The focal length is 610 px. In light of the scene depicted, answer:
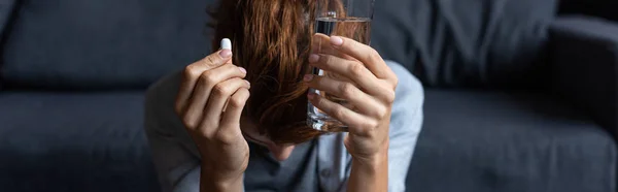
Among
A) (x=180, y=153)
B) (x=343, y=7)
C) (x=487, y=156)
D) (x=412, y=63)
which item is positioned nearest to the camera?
(x=343, y=7)

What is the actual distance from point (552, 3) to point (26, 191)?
1444 mm

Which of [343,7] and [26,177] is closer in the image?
[343,7]

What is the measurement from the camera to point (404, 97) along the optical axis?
1.10 meters

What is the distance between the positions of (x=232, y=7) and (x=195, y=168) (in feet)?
1.13

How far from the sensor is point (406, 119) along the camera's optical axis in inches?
43.0

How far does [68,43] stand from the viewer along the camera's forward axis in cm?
170

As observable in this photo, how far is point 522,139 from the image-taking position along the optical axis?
1.31 m

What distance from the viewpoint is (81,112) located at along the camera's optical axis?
1.50 m

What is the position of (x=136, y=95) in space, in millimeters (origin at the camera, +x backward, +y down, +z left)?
(-1672, -1, 472)

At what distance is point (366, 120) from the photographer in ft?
2.48

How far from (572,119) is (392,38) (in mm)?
519

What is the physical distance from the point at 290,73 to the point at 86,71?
3.64 feet

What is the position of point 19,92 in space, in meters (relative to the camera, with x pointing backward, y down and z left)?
(-1.72, -0.01, 0.82)

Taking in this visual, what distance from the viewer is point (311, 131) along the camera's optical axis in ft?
2.70

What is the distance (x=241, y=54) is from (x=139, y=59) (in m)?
1.00

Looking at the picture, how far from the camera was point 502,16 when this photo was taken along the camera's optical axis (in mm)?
1682

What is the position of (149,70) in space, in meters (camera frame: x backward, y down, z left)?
(-1.72, -0.07, 0.45)

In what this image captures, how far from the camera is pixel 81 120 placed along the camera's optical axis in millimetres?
1436

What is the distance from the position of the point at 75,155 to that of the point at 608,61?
3.91 feet

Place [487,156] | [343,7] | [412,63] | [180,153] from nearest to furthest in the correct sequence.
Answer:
[343,7] < [180,153] < [487,156] < [412,63]

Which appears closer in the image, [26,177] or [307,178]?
[307,178]

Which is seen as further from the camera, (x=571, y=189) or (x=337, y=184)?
(x=571, y=189)
